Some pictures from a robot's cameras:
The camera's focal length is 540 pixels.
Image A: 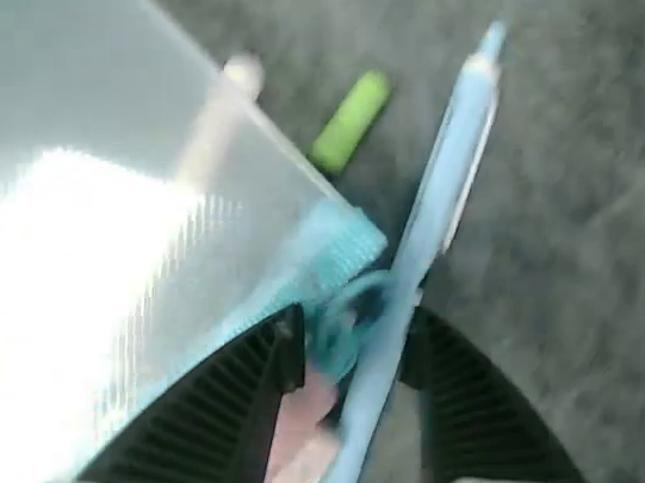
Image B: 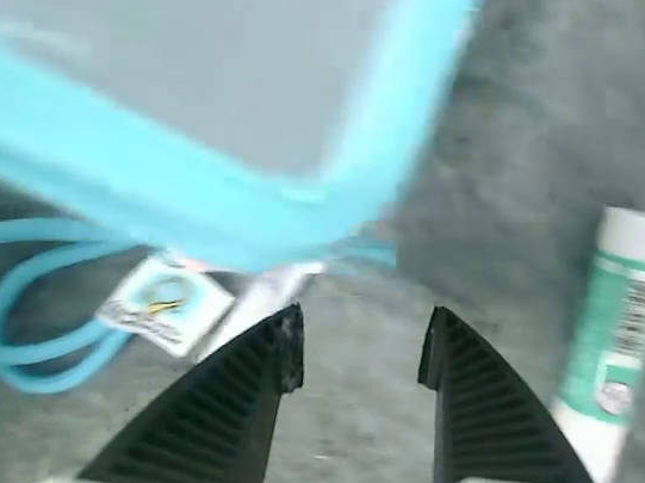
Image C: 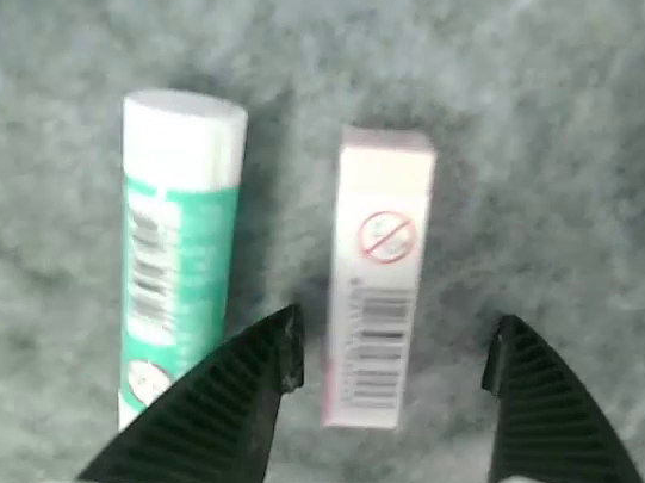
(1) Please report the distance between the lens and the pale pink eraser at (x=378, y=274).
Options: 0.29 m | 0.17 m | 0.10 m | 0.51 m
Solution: 0.10 m
